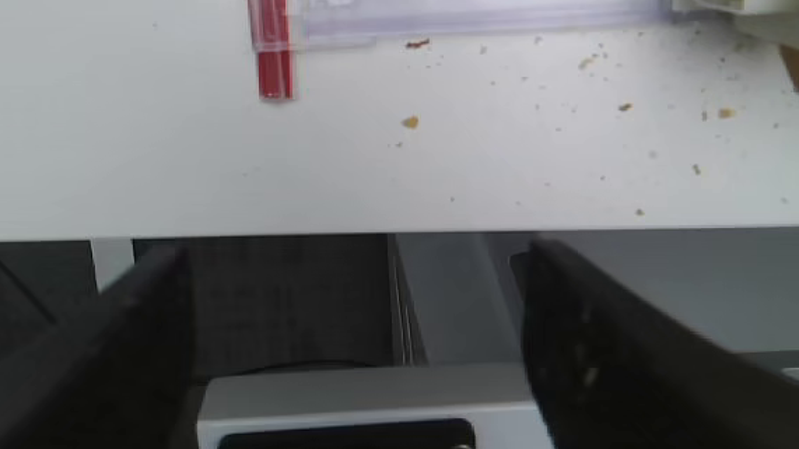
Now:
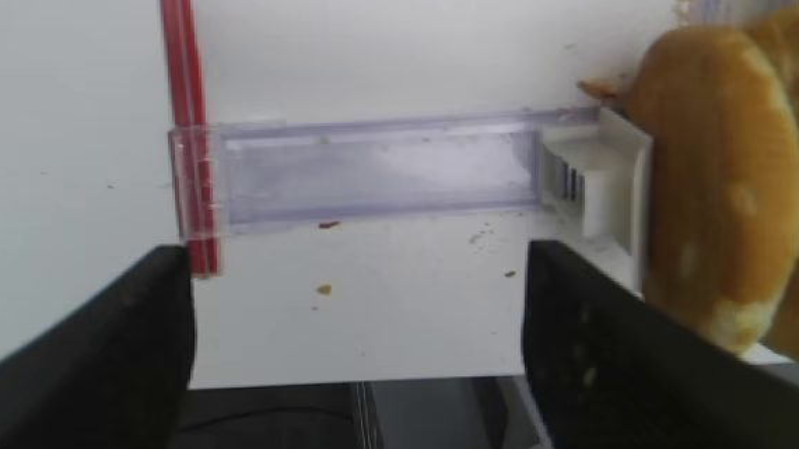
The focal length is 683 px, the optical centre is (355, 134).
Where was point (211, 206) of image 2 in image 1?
[286, 14]
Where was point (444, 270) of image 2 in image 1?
[547, 100]
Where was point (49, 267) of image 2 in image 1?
[102, 86]
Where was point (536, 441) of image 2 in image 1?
hidden
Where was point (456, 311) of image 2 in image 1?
[558, 149]
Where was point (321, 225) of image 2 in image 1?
[408, 45]
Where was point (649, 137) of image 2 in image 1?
out of view
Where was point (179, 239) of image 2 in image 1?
[251, 51]
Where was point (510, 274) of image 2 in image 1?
[625, 108]
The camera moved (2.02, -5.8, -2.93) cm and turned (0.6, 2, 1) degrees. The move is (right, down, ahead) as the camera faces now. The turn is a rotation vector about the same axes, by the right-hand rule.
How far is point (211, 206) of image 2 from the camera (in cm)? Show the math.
In image 1: (286, 14)
Lens distortion: small
With the camera's turn undone = (286, 14) rotated by (-0.6, -2, -1) degrees = (260, 22)
Parallax in y = 22 - 206 = -184 px
Pixels from centre = 22 - 134 = -112 px
Depth = (focal length × move down - pixels from centre × move ahead) / parallax = (683 × (-5.8) - (-112) × (-2.93)) / (-184) = (-3961.4 - 328.16) / (-184) = -4289.56 / (-184) = 23.3 cm
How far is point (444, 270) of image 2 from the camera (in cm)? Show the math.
In image 1: (547, 100)
Lens distortion: small
With the camera's turn undone = (547, 100) rotated by (-0.6, -2, -1) degrees = (521, 104)
Parallax in y = 104 - 270 = -166 px
Pixels from centre = 104 - 134 = -30 px
Depth = (focal length × move down - pixels from centre × move ahead) / parallax = (683 × (-5.8) - (-30) × (-2.93)) / (-166) = (-3961.4 - 87.9) / (-166) = -4049.3 / (-166) = 24.4 cm
